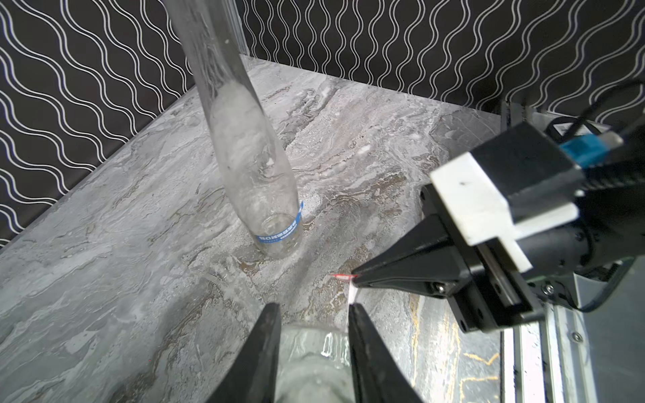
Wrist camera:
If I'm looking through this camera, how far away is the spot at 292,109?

It's roughly 52.4 cm from the lens.

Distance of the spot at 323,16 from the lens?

Depth: 55.0 cm.

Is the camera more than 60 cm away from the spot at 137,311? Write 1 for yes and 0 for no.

0

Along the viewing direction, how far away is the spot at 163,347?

I'd estimate 28.3 cm.

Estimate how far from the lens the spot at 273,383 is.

That's 8.2 cm.

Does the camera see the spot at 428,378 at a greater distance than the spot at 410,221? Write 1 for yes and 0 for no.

0

